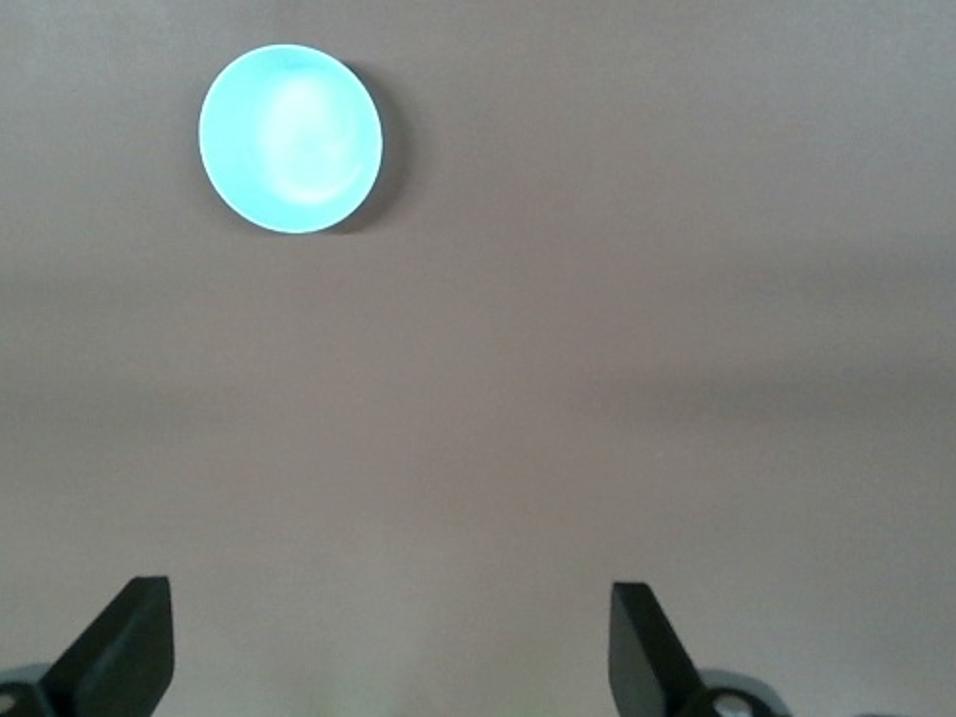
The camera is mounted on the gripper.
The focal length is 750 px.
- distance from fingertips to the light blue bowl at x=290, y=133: 16.6 in.
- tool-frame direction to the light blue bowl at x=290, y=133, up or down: Up.
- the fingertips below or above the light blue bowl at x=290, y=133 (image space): Below.
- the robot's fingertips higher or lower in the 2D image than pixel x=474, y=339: Lower.
